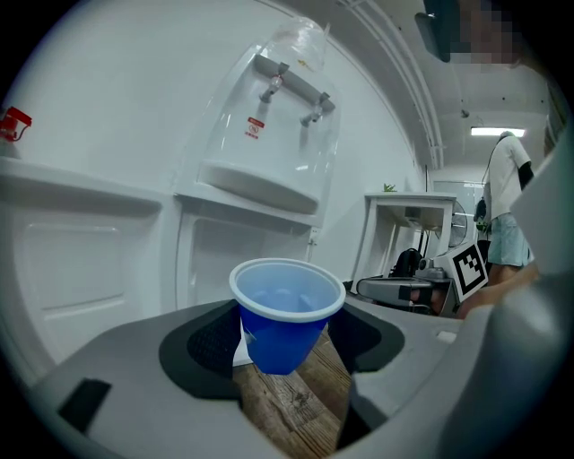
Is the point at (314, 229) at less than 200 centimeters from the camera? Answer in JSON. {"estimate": true}
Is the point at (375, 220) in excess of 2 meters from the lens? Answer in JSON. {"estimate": false}
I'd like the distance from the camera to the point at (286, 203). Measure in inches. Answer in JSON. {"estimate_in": 9.4}
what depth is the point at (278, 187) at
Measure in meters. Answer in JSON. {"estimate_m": 0.208}
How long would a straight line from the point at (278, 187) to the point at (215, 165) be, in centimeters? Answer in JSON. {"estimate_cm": 9.9}
